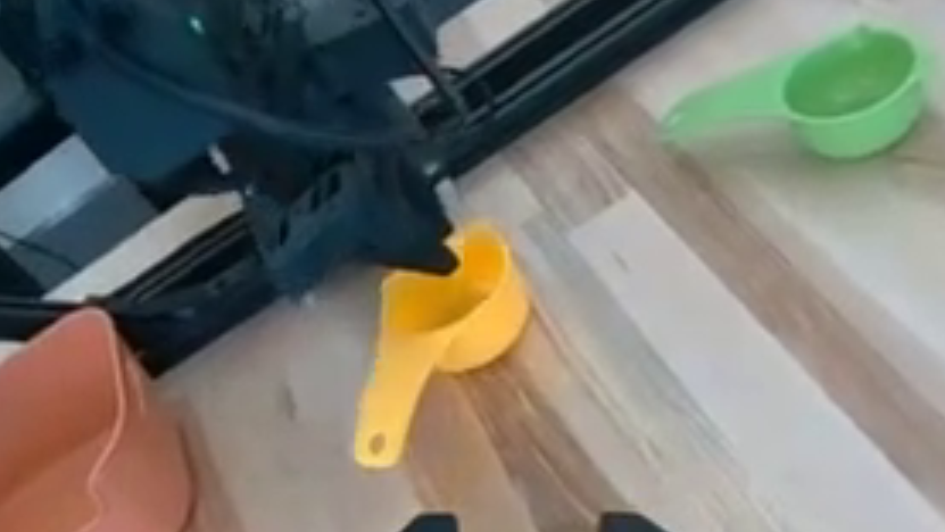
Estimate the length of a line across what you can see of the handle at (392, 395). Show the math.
Real span ≈ 6.8 cm
Edges: (366, 466), (414, 339)
Apparent span = √((414 − 366)² + (466 − 339)²) = 136 px
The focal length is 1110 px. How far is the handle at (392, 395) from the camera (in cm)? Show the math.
Depth = focal length × real span ÷ apparent span = 1110 × 6.8 ÷ 136 = 55.5 cm
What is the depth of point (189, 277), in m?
0.739
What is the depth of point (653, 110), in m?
0.642
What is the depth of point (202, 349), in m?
0.706
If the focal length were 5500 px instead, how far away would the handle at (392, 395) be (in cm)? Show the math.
Depth = focal length × real span ÷ apparent span = 5500 × 6.8 ÷ 136 = 275.0 cm
